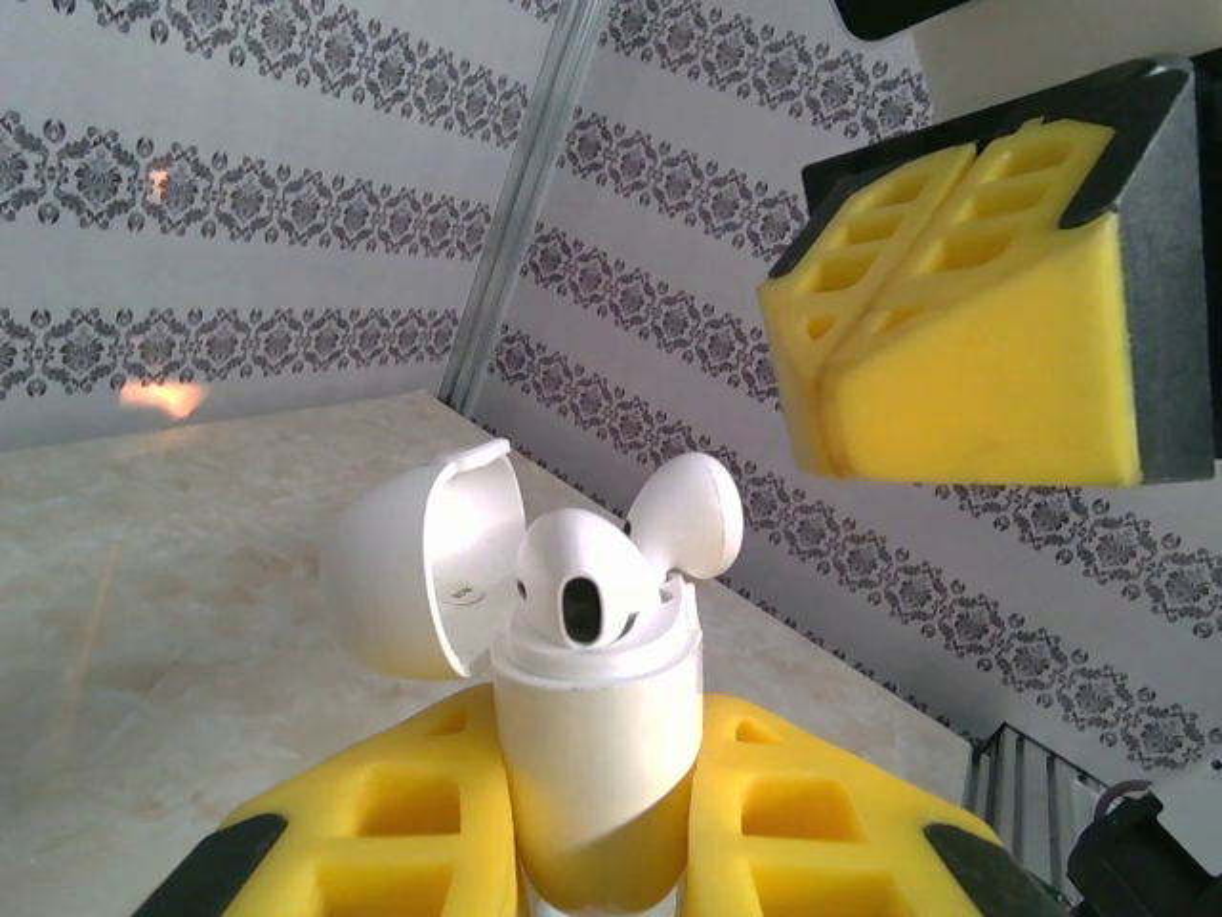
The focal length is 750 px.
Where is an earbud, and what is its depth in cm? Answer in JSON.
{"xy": [587, 581], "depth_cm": 6.9}
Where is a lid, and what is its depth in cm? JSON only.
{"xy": [409, 574], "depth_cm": 6.8}
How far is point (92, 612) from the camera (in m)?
0.450
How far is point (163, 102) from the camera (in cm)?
53.8
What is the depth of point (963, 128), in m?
0.133
